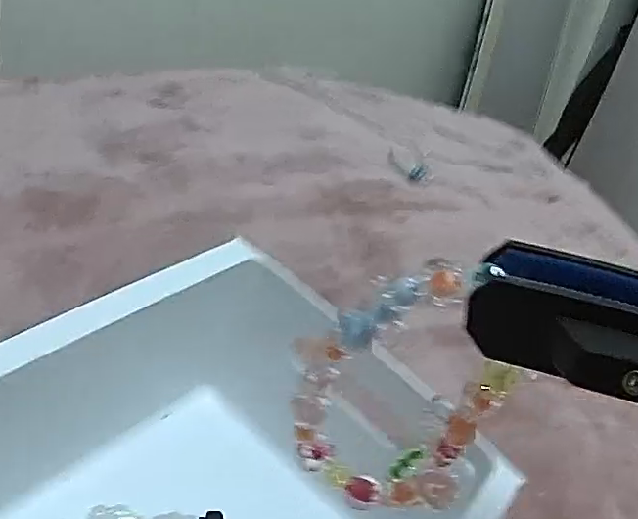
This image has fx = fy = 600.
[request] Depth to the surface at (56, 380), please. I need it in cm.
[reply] About 21.7 centimetres from the camera.
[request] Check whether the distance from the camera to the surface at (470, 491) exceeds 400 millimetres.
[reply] No.
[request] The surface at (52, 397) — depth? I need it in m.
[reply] It's 0.222 metres away.
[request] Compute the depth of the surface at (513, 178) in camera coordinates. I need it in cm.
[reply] 74.3 centimetres from the camera.
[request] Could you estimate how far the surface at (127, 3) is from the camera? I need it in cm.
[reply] Its depth is about 106.6 centimetres.
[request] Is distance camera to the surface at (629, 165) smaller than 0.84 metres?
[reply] No.
